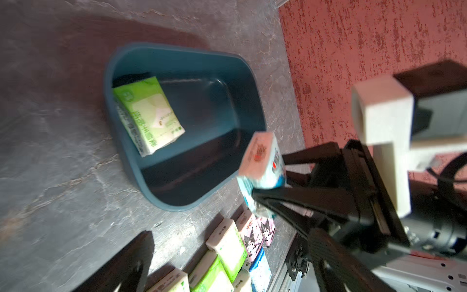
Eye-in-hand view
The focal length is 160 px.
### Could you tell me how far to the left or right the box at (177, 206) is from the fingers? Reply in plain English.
To line the gripper up with the box at (177, 206), it needs to move 5.4 cm to the left.

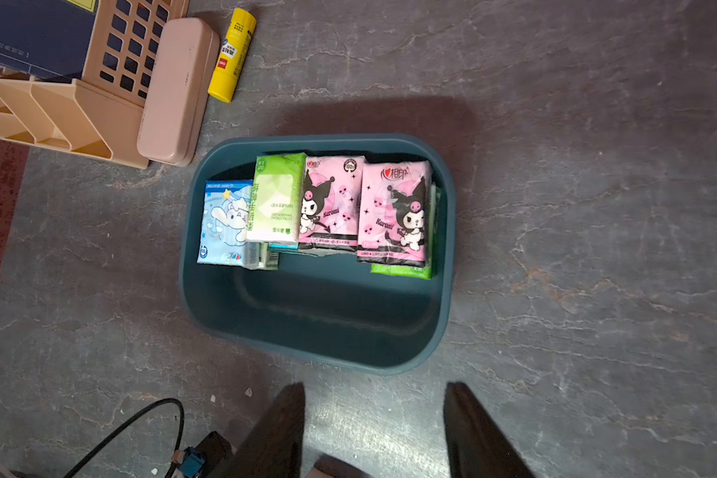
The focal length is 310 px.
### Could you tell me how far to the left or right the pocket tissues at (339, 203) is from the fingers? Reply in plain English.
To line the gripper up with the pocket tissues at (339, 203), it needs to move 2.6 cm to the left.

